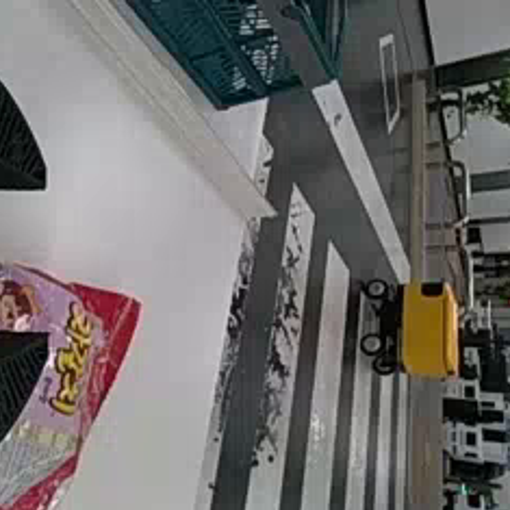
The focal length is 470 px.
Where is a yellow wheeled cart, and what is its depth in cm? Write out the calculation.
Pixel: (413, 346)
Edge pixels: (409, 371), (412, 282)
Size in the image = √((412 − 409)² + (371 − 282)²) = 89 px
Real size ≈ 75.4 cm
Distance from the camera = focal length × real size ÷ size in the image = 470 × 75.4 ÷ 89 = 398.2 cm
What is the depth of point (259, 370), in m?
2.363
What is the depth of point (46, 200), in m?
0.378
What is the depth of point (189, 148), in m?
0.550
